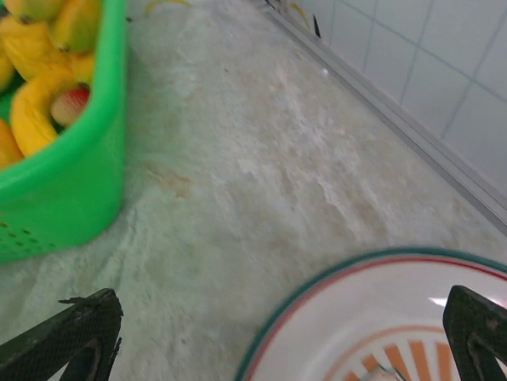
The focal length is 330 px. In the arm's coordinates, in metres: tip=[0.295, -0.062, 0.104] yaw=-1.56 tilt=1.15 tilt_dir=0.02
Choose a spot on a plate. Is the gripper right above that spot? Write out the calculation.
Plate: at (340, 320)
Going straight down, the gripper lands at: (289, 367)
Gap right in the image ≈ 0.027 m
Gap up in the image ≈ 0.023 m
Image right, in the arm's axes = (cos(yaw), sin(yaw)) = (cos(-1.56), sin(-1.56)) = (0.011, -1.000)
Image up, in the arm's axes = (-sin(yaw), cos(yaw)) = (1.000, 0.011)
Move = gap right · image right + gap up · image up = 0.027 · (0.011, -1.000) + 0.023 · (1.000, 0.011) = (0.023, -0.027) m
Goal = tip + move = (0.295, -0.062) + (0.023, -0.027) = (0.318, -0.089) m
Length of the move = √(0.023² + (-0.027)²) = 0.035 m
Lined up (within 0.02 m)? 0.035 ≥ 0.02, so no
